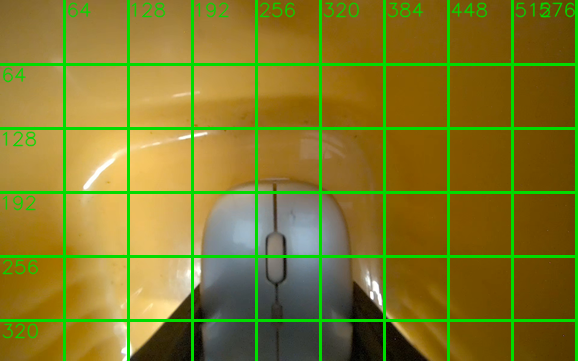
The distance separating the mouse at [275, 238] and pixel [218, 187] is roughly 3 cm.
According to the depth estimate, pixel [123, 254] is 9 cm from the camera.
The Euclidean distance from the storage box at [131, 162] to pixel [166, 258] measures 4 cm.
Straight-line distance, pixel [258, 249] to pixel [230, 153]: 4 cm.
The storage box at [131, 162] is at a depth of 8 cm.
